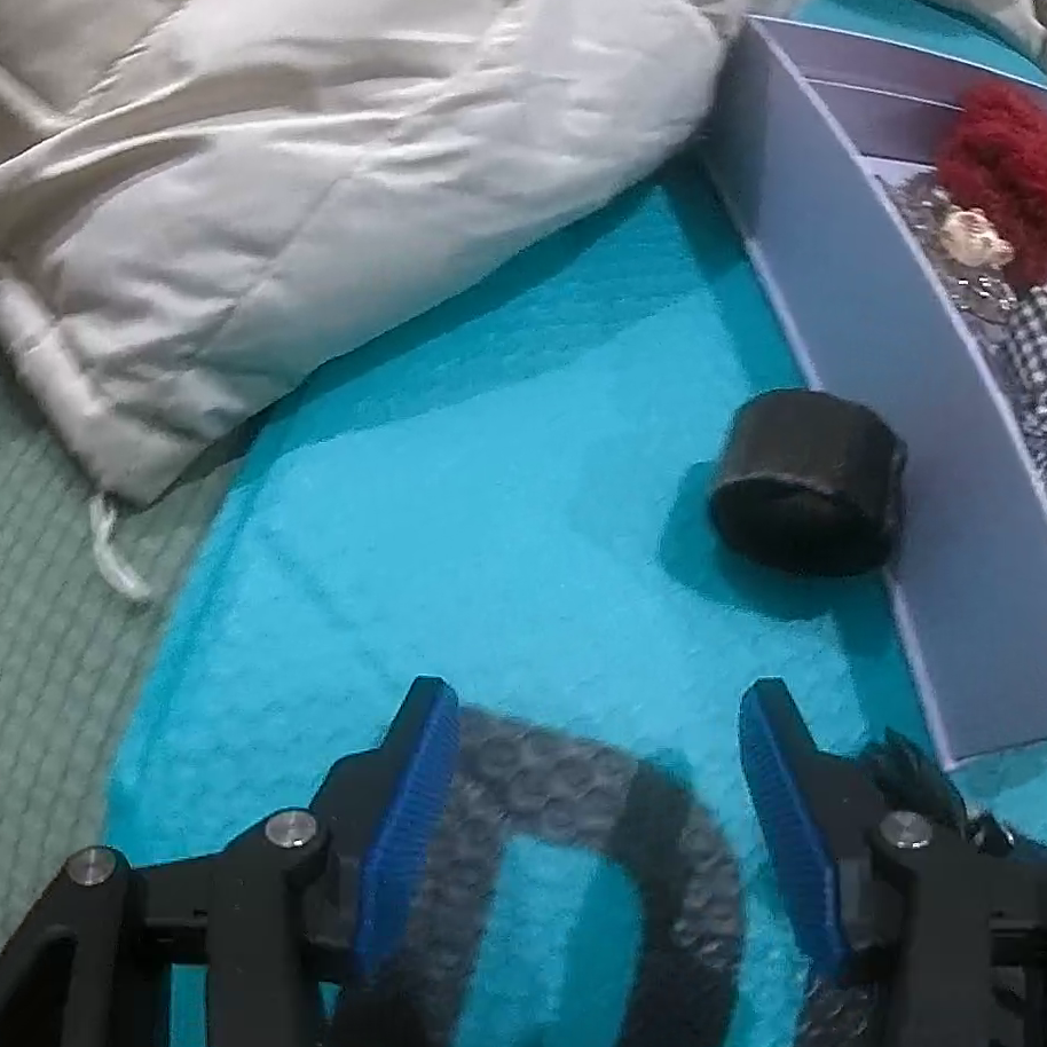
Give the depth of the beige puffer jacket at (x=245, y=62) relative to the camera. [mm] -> 121 millimetres
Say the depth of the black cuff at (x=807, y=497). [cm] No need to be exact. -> 14 centimetres
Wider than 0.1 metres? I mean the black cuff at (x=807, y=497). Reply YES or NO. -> NO
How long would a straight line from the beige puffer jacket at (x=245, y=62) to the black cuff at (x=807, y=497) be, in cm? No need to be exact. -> 16 centimetres
